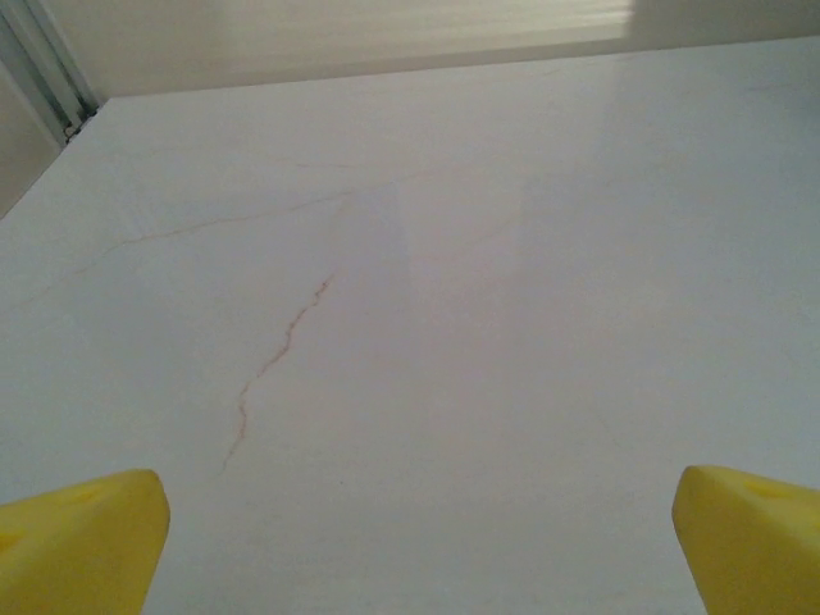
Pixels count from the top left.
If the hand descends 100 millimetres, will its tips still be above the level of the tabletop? No.
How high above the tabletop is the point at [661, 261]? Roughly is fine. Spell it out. Zero millimetres.
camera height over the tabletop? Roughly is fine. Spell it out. One hundred sixty millimetres.
